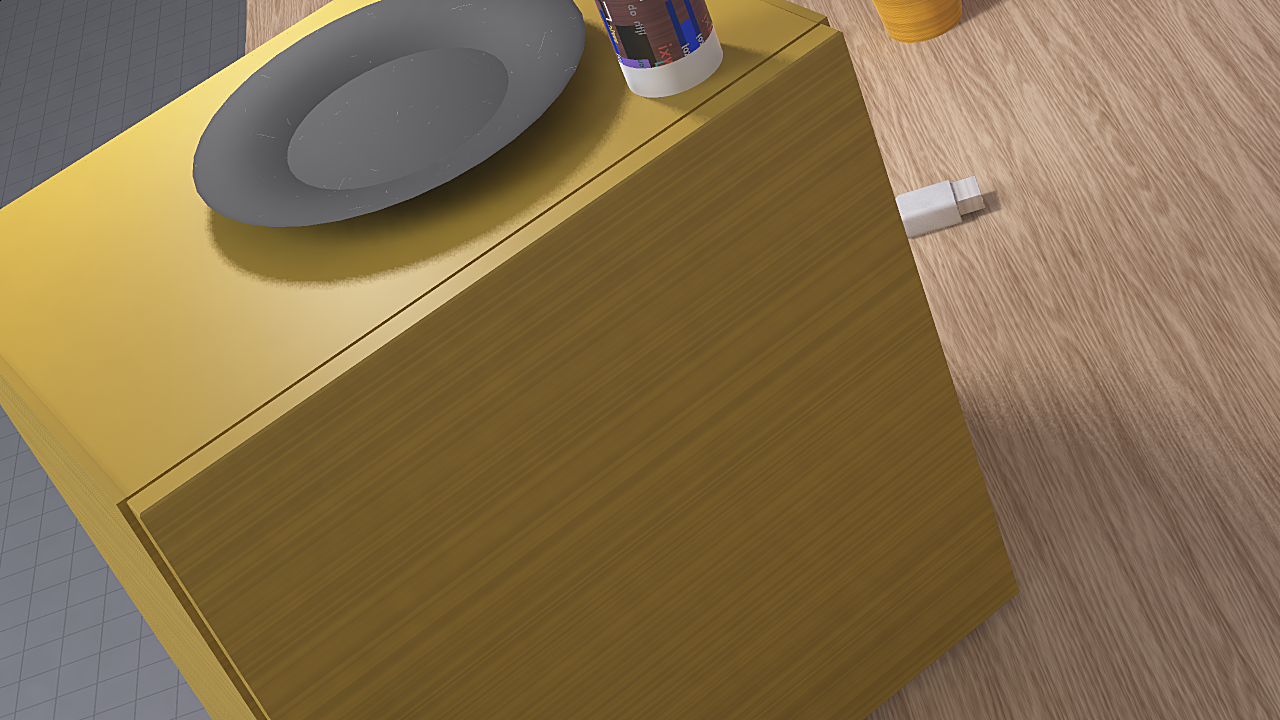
How far away does the plate at (384, 107) sit from the point where this was shot? No need to be exact.
about 978 mm
Length of the straight line joining the plate at (384, 107) and the plug at (938, 205)? No need to be exact.
about 490 mm
If I'm looking through this camera, how far away is pixel (221, 650)? No need to be exact.
about 866 mm
Estimate the distance from the camera to the plug at (938, 205). No need to be exact.
about 1362 mm
